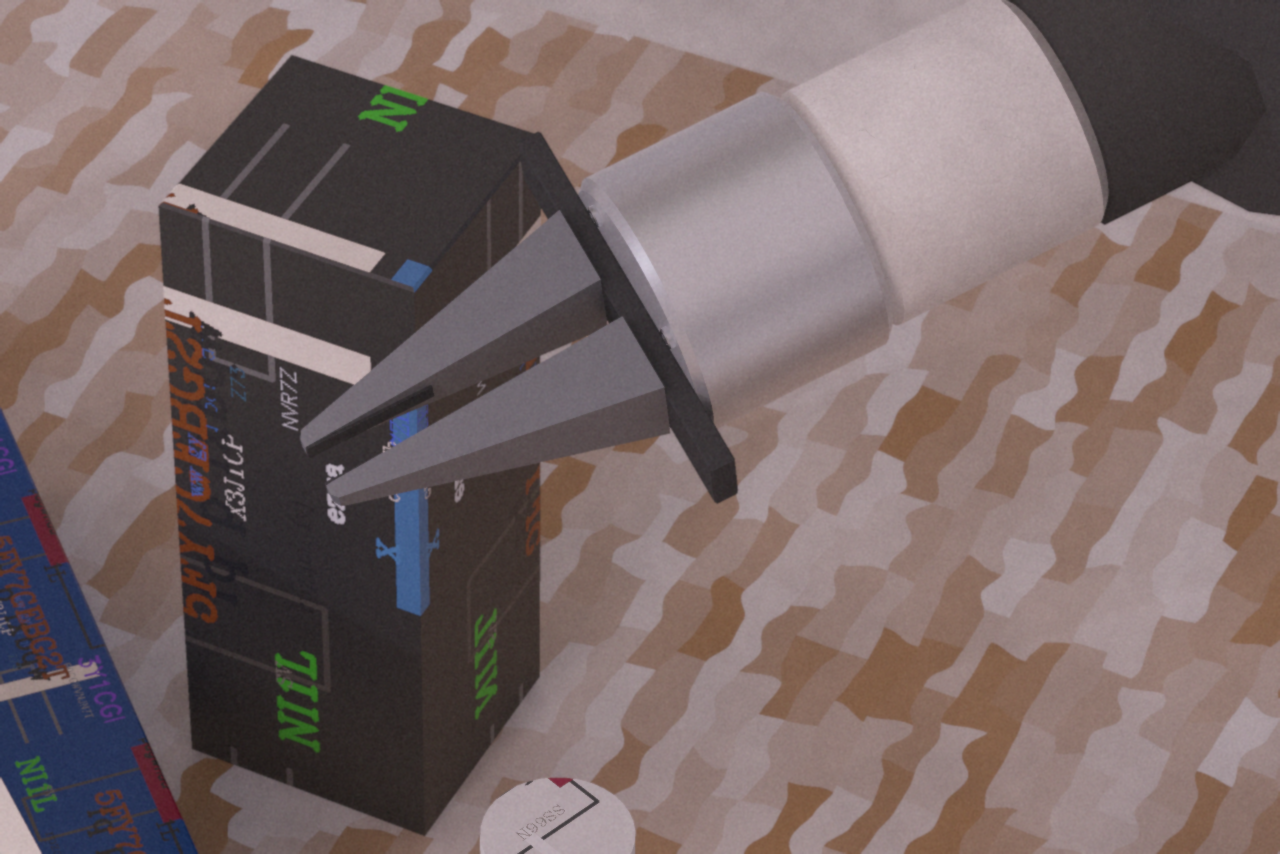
[INFO] the point at 546,161 depth from viewpoint: 3.8 feet
[INFO] the point at 812,807 to the box seen at 261,341 dist: 0.7 feet
[INFO] est. distance the point at 517,478 to the point at 957,100: 0.7 feet
[INFO] the box seen at 261,341 z-depth: 4.1 feet
[INFO] the point at 211,548 camera distance: 4.3 feet
[INFO] the point at 517,478 depth estimate: 4.3 feet
